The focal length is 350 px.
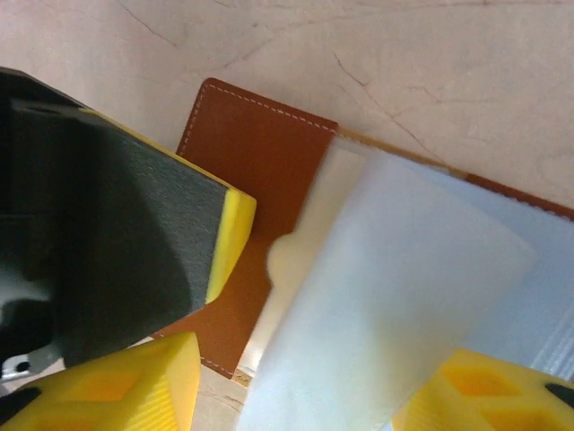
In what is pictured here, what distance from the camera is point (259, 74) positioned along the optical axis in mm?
132

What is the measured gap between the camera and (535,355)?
98 mm

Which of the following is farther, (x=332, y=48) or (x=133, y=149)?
(x=332, y=48)

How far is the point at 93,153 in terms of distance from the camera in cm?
6.9

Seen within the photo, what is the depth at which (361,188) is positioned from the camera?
4.51 inches

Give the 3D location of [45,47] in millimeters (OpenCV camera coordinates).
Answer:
(-126, -90, 186)

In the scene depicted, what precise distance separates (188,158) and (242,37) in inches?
2.03

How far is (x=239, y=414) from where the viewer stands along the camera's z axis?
5.64 inches

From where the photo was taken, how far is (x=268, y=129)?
0.427 ft

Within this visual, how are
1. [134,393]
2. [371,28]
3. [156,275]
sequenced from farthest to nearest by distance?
[371,28]
[156,275]
[134,393]

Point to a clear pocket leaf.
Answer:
(395, 287)

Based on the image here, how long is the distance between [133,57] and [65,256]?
118mm

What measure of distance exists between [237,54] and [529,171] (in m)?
0.107

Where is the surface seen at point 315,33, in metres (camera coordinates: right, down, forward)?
(0.011, -0.064, 0.122)

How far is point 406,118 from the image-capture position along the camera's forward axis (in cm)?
11.1

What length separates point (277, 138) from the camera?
129 millimetres

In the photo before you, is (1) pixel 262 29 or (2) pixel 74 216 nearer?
(2) pixel 74 216

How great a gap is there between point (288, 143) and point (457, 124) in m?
0.055
